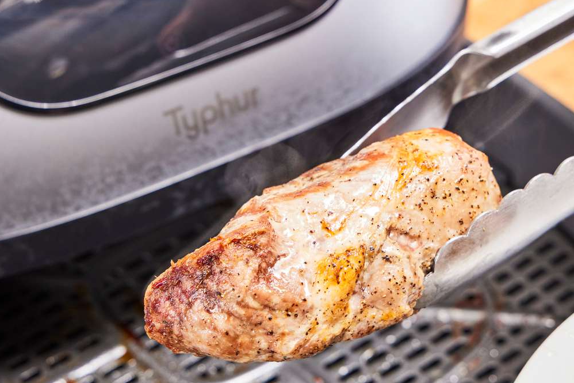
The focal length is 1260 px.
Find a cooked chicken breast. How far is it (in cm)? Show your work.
Location: (324, 251)
Endpoints: (156, 340), (487, 163)
Size in pixels = √((487 − 156)² + (340 − 163)²) = 375 px
Real size ≈ 15.0 cm
Depth = focal length × real size / size in pixels = 1260 × 15.0 / 375 = 50.4 cm
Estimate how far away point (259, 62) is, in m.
0.590
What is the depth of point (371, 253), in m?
0.511
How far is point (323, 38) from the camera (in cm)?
59.7
